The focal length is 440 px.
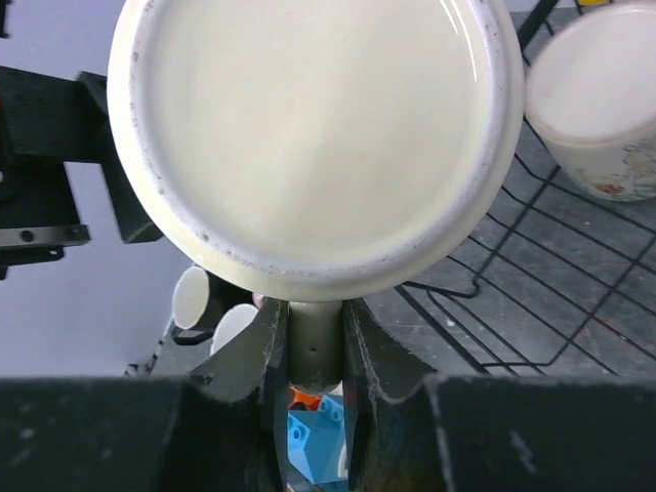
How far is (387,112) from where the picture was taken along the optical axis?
111 mm

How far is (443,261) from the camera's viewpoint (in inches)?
18.71

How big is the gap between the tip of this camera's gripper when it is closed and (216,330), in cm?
45.4

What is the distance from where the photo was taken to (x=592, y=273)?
378 mm

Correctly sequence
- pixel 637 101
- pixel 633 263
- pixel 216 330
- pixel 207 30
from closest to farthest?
pixel 207 30, pixel 637 101, pixel 633 263, pixel 216 330

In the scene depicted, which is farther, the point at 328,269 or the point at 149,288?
the point at 149,288

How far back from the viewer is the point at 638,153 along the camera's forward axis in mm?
284

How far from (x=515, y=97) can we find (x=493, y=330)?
35.0 centimetres

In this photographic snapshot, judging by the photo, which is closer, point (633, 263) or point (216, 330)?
point (633, 263)

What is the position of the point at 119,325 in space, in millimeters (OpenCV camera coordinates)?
(-394, 150, 829)

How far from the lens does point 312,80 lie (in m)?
0.111

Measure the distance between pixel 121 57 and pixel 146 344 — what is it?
2.851ft

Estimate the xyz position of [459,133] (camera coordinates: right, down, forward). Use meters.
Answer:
(0.033, -0.028, 0.111)

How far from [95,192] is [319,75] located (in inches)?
28.88

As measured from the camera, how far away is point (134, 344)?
862 mm

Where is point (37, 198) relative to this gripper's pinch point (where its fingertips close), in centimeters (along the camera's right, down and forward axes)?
(-14.3, -4.1, 7.0)

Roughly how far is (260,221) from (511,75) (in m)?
0.072

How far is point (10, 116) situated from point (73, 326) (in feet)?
2.192

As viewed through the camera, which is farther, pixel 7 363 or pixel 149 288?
pixel 149 288

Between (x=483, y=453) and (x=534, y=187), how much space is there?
1.468ft

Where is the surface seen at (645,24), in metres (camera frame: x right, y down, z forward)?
(0.196, -0.137, 0.274)

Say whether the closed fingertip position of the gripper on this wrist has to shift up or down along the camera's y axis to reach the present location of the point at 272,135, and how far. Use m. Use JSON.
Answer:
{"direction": "up", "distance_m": 0.045}

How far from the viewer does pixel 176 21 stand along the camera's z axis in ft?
0.353

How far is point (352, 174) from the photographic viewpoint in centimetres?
11.2

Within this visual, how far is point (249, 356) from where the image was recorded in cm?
8.7

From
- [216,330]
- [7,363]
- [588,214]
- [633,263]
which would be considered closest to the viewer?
[633,263]

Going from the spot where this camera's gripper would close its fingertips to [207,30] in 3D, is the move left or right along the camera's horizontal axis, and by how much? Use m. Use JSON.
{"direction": "left", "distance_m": 0.027}
